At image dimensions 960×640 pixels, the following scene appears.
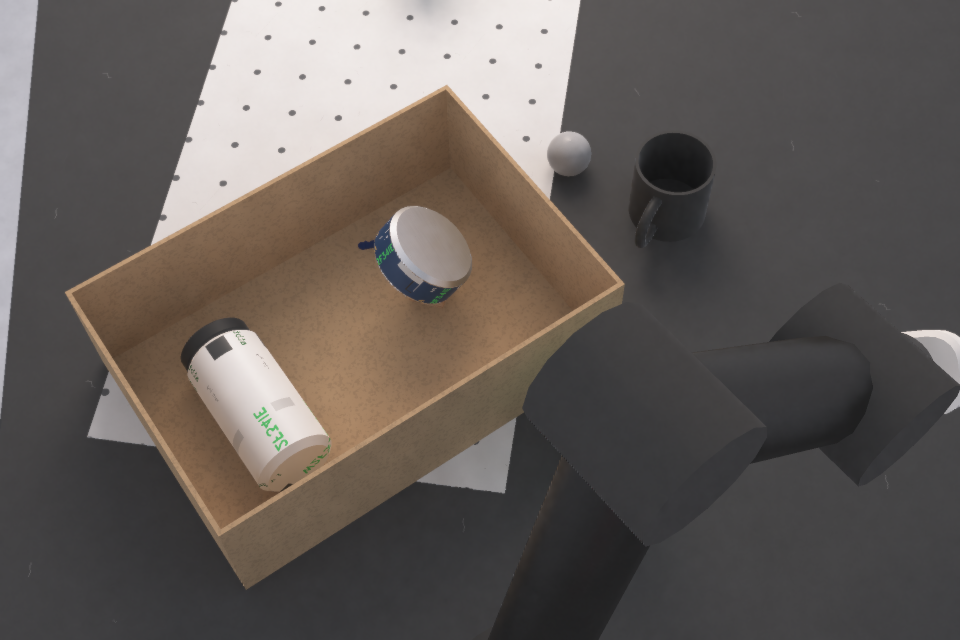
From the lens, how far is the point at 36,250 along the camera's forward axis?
1253 millimetres

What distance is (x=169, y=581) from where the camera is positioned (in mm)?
1086

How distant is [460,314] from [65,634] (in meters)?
0.432

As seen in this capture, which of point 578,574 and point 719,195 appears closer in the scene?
point 578,574

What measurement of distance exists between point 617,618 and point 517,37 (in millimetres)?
625

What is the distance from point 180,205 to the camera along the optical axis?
1276mm

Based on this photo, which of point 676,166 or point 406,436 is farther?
point 676,166

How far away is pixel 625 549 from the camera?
663mm

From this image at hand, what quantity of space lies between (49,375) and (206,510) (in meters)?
0.284

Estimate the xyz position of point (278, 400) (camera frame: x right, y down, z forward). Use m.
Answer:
(-0.166, 0.066, 1.089)

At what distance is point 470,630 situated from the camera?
1.061 metres

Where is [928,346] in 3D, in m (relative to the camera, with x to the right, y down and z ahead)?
(0.295, 0.017, 0.868)

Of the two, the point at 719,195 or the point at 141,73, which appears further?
the point at 141,73

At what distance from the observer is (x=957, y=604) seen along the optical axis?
106.5 cm

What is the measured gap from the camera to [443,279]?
112.8 cm

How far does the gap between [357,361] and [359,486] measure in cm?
15.4

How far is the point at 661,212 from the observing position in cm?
120.9
